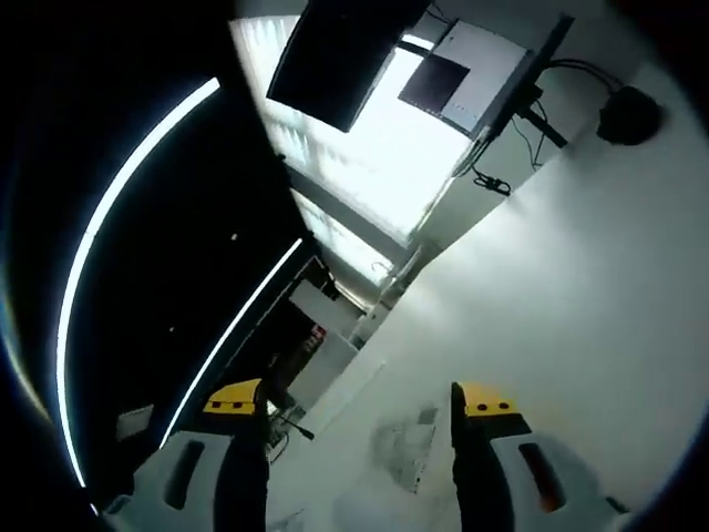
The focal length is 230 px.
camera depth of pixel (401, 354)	0.40 meters.
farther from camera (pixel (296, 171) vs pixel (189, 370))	Pixel (189, 370).
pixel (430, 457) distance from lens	0.12 meters.
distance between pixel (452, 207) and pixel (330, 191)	1.32 meters.
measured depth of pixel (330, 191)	2.19 meters.
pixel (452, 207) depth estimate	1.30 meters.
